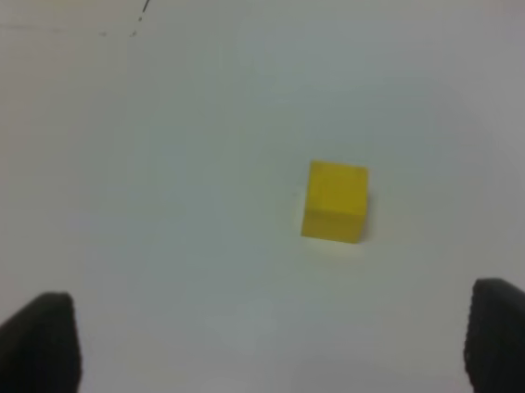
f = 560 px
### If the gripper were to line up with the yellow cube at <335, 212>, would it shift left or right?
right

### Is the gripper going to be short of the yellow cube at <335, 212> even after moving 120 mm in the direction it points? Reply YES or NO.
YES

